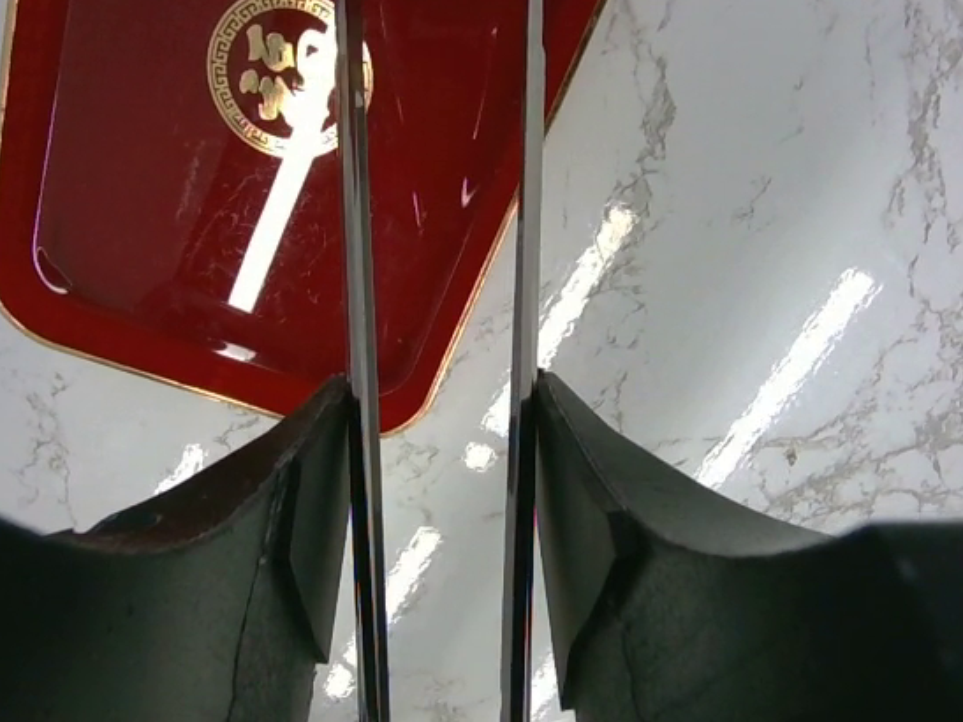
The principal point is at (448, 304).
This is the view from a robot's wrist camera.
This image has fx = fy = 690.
[request] What are the components, in mm, of the vector that starts at the fingertips and ends at the gold emblem? Use camera axes x right, y down, z forward.
[reply] [-58, -93, 84]
